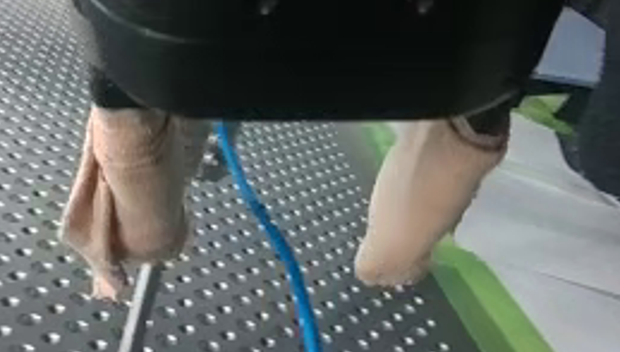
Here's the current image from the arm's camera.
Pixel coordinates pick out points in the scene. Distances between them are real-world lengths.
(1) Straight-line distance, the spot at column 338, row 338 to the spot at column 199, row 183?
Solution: 15.6 centimetres
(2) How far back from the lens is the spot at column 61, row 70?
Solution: 57.2 centimetres
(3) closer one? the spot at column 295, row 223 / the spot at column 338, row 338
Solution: The spot at column 338, row 338
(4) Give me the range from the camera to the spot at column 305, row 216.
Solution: 47.9 centimetres
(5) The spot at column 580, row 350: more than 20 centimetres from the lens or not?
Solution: Yes
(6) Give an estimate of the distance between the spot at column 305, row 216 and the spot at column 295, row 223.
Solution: 1.5 centimetres
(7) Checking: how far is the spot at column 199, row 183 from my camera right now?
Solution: 47.2 centimetres
